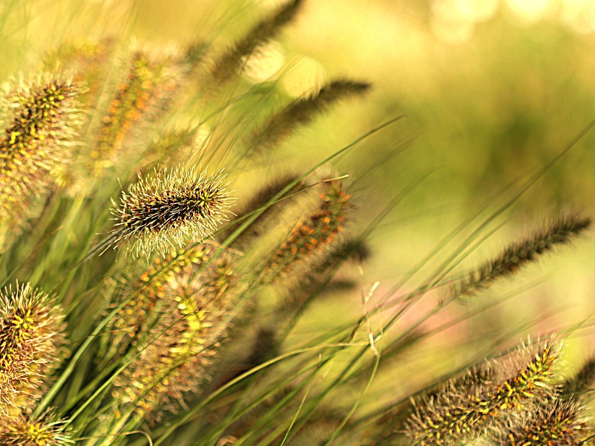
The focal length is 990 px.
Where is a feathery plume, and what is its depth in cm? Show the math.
Pixel: (178, 332)
Endpoints: (139, 412), (218, 248)
Span in the image = sqrt((218 - 139)**2 + (412 - 248)**2) = 182 px
Real span ~ 9.0 cm
Depth = focal length * real span / span in the image = 990 * 9.0 / 182 = 49.0 cm
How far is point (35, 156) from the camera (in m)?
0.50
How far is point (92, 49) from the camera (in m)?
0.63
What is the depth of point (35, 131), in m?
0.49
